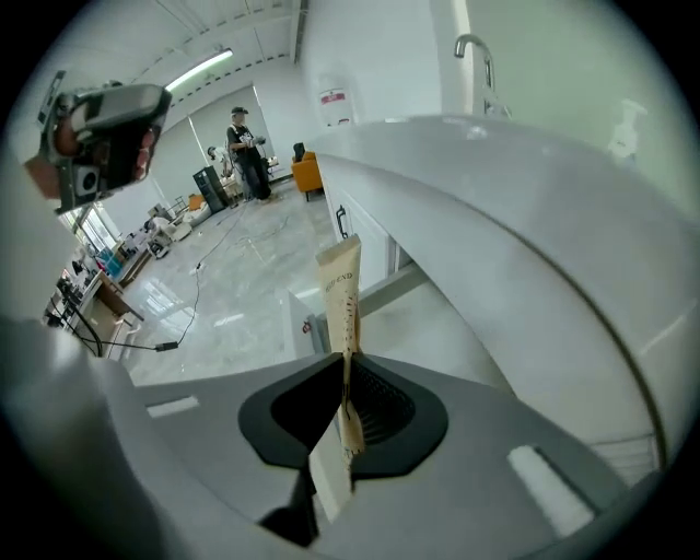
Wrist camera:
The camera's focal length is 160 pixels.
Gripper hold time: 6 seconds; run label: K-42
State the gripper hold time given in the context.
The gripper hold time is 6 seconds.
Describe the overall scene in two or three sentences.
A wide fisheye view shows a bright white room with a shiny marble-look floor and a white counter on the right. A gripper in the foreground holds a cream-coloured tube-like package. In the background, a person in dark clothes and a cap stands near an orange chair, with assorted items and cables along the left side.
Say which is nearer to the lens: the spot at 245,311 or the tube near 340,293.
the tube near 340,293
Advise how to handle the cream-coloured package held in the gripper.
Grip it gently but securely so that it isn't squashed and doesn't slip.
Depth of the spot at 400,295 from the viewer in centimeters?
Roughly 28.5 cm.
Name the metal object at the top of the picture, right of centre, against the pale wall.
A curved faucet.
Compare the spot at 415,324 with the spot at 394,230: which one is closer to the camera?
It's the spot at 394,230.
